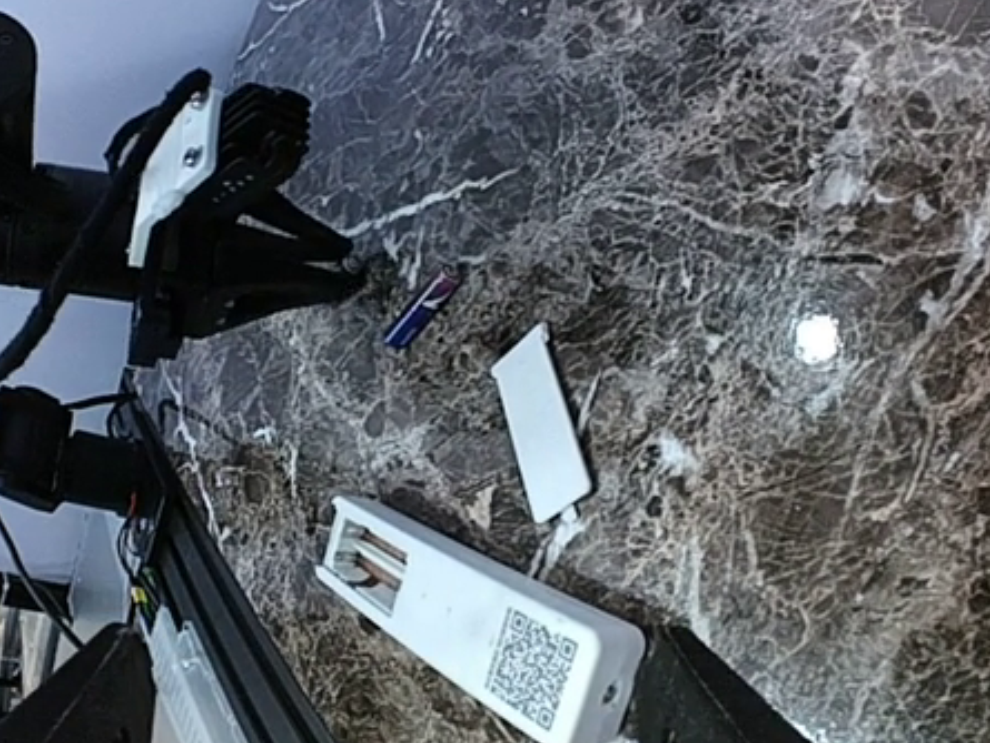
side-to-side offset of the purple battery at (419,314) from fingertips 9 mm right
camera to the purple battery at (419,314) distance pls 304 mm
